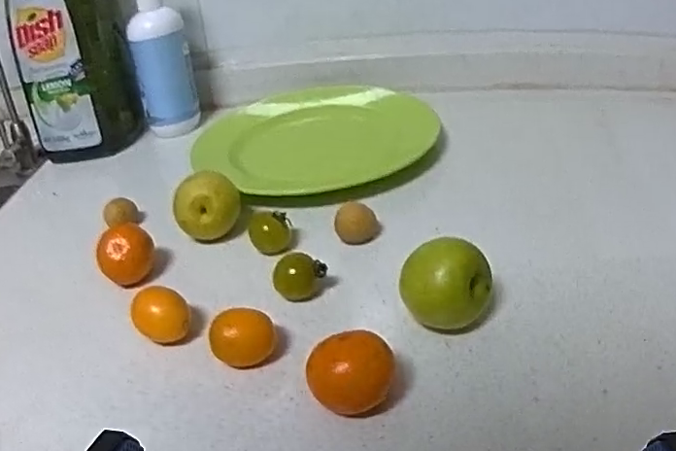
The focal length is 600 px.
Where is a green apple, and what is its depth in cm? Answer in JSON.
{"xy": [445, 278], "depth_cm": 30.6}
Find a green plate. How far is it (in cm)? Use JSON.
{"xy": [305, 143], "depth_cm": 53.8}
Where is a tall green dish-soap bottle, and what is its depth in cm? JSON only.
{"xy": [62, 2], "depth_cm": 47.0}
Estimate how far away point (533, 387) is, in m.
0.29
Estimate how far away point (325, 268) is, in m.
0.36
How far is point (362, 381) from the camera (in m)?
0.27
